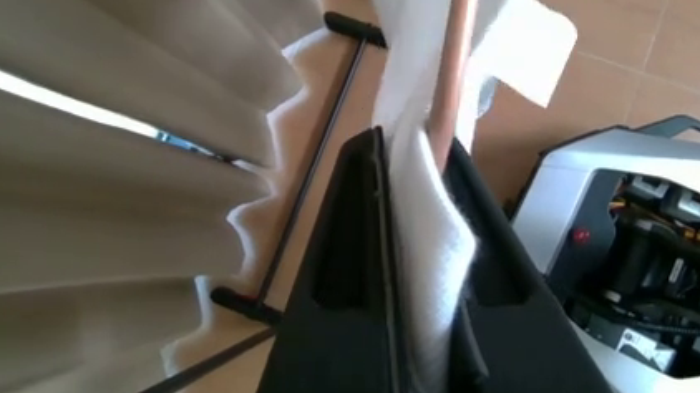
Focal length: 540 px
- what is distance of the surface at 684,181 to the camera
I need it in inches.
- 39.8 inches
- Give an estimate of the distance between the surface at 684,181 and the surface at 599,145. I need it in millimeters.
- 176 millimeters
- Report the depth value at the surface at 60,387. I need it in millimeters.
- 790 millimeters
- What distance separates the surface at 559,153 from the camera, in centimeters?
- 102.9 centimeters
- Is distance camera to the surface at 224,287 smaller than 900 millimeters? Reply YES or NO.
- NO
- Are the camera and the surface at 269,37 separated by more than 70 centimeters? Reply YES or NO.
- YES
